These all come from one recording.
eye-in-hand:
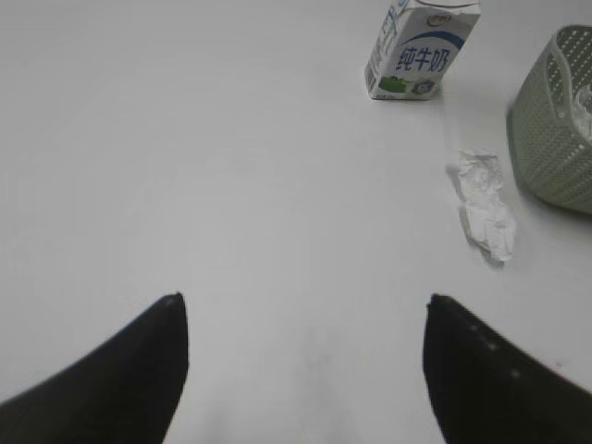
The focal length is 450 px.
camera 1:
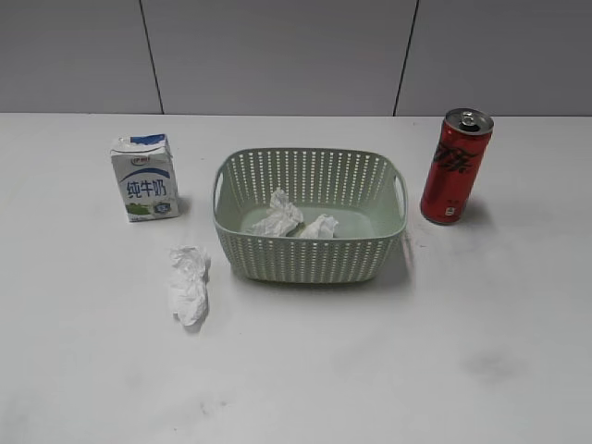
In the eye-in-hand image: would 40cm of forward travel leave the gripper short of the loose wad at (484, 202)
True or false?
False
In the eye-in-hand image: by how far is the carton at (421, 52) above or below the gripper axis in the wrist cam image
Up: 6.1cm
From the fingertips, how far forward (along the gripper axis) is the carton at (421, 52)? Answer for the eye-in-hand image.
About 32.9cm
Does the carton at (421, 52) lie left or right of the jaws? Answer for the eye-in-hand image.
Right
